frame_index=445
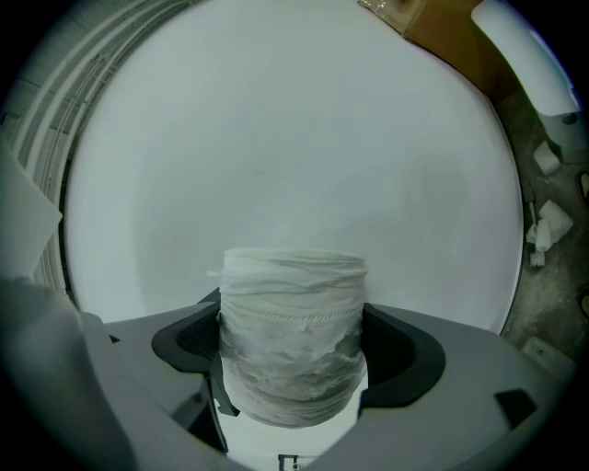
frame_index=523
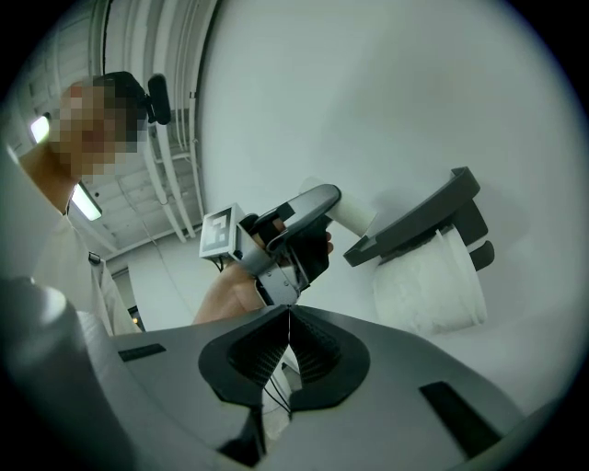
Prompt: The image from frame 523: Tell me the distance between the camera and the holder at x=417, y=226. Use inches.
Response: 4.0 inches

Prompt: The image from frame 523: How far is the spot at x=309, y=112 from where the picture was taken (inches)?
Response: 8.7 inches

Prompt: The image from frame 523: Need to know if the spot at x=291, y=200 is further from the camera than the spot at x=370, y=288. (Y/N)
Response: N

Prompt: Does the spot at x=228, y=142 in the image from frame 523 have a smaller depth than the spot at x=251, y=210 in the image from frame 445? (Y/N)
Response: N

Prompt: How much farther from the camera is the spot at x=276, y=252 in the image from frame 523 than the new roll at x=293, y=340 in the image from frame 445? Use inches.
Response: 4.3 inches

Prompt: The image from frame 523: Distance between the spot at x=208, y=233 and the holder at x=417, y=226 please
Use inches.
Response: 9.2 inches

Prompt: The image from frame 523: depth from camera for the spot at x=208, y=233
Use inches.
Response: 6.6 inches

